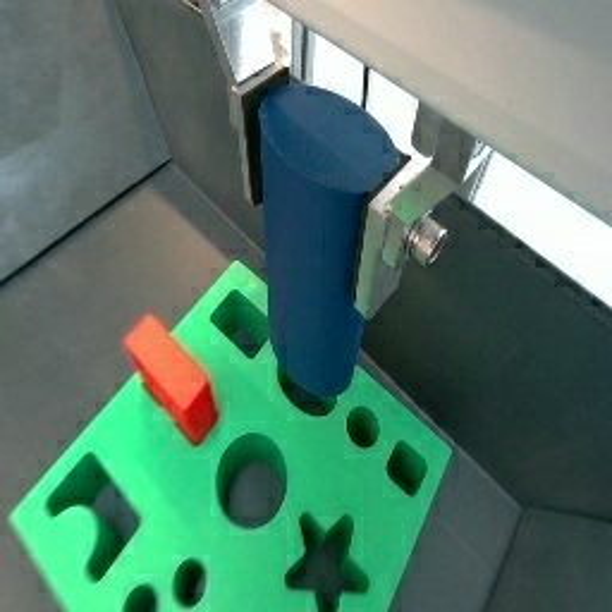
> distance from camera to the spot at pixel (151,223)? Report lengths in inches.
Approximately 17.5 inches.
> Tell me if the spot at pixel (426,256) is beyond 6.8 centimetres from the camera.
Yes.
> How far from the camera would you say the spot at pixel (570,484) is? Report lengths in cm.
Approximately 28.7 centimetres.
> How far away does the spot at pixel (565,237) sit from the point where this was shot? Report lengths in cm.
Approximately 33.8 centimetres.
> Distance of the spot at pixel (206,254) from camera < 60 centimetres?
Yes.
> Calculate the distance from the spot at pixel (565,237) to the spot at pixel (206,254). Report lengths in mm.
Approximately 361 millimetres.
